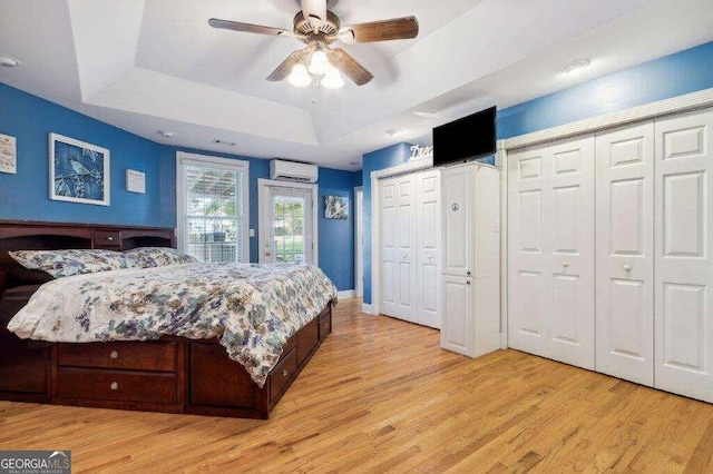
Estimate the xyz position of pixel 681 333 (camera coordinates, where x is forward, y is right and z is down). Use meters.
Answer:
(2.31, 2.32, 0.69)

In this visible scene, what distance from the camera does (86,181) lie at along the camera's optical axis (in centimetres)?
337

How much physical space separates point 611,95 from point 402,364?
2.84 metres

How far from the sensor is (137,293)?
213cm

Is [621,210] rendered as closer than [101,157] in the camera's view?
Yes

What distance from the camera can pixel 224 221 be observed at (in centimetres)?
486

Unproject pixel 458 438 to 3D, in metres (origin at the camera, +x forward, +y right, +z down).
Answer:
(1.84, 0.58, 1.15)

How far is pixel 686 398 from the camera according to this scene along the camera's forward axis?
7.43ft

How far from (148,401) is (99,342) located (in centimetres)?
51

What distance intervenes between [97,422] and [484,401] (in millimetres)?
2519

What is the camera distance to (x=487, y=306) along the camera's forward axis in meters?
3.21

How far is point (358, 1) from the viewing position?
2.37 meters

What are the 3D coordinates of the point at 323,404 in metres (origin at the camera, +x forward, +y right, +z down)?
(2.23, -0.23, 1.15)

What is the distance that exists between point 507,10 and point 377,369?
116 inches

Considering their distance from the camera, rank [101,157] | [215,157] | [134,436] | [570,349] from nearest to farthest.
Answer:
[134,436], [570,349], [101,157], [215,157]

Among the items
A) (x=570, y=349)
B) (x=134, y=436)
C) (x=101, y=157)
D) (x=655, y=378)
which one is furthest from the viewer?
(x=101, y=157)

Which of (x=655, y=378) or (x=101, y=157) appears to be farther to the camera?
(x=101, y=157)

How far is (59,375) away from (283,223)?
140 inches

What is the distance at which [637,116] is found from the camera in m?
2.43

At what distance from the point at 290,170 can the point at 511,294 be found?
3708 millimetres

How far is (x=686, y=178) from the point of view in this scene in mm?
2271

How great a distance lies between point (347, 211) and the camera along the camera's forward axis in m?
6.20

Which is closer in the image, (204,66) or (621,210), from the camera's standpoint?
(621,210)
